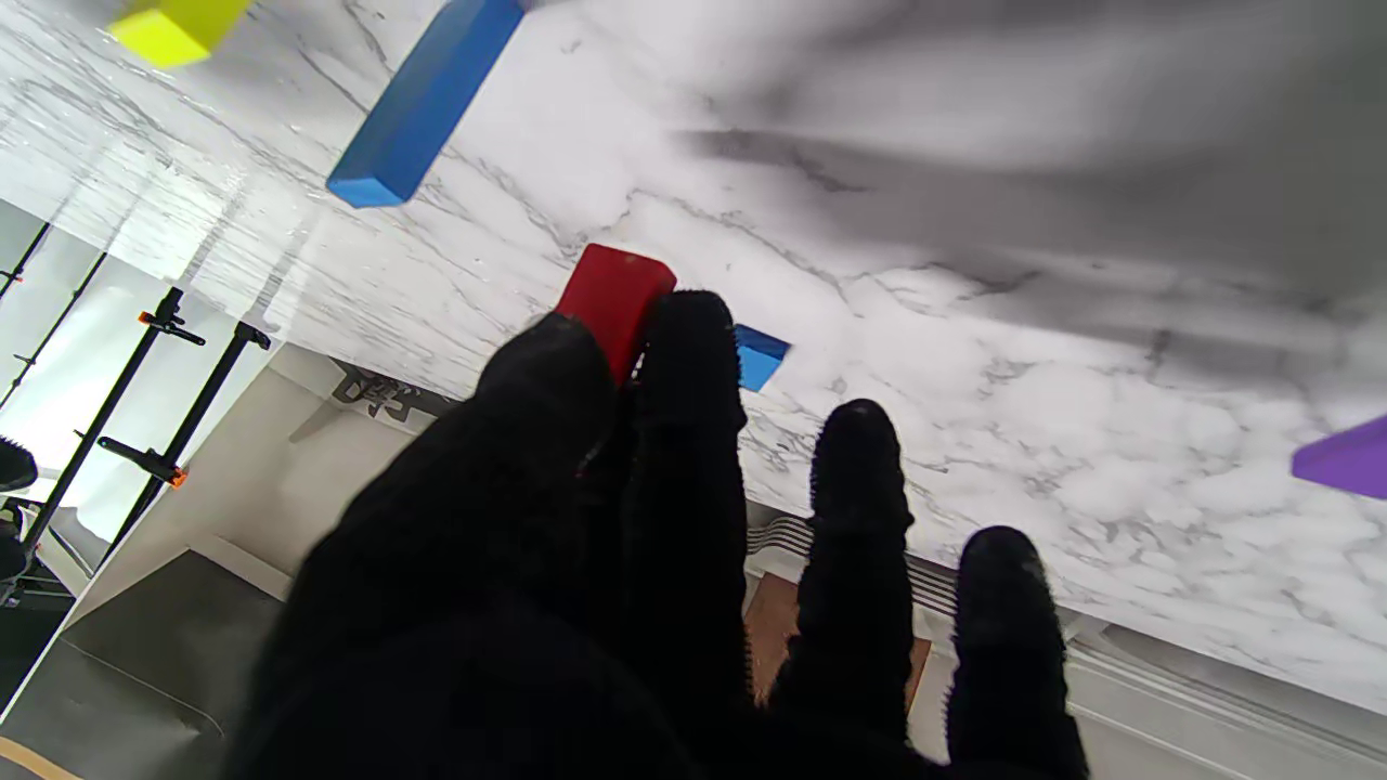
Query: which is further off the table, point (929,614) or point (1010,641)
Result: point (1010,641)
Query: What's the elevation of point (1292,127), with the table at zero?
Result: 0 millimetres
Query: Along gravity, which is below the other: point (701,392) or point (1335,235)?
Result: point (1335,235)
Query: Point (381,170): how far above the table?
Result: 40 millimetres
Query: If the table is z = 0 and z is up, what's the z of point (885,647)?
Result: 80 millimetres
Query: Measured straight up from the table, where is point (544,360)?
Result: 60 millimetres
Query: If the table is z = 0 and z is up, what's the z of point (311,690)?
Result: 102 millimetres
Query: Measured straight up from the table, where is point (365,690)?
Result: 100 millimetres
